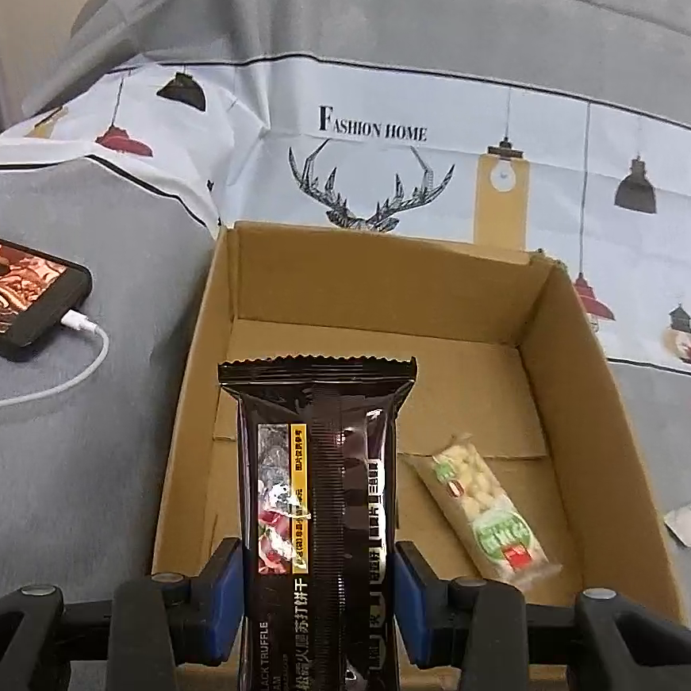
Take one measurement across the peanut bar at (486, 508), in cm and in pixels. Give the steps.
Physical span ≈ 4.5 cm
Opposite edges: (454, 531), (507, 494)
Span in pixels = √((507 - 454)² + (531 - 494)²) = 65 px
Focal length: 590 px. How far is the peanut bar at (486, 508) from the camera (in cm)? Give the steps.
Depth = focal length × physical span / span in pixels = 590 × 4.5 / 65 = 40.8 cm
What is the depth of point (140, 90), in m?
0.539
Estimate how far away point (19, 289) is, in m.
0.322
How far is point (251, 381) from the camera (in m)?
0.156
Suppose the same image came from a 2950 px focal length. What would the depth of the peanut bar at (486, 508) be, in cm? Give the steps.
Depth = focal length × physical span / span in pixels = 2950 × 4.5 / 65 = 204.2 cm
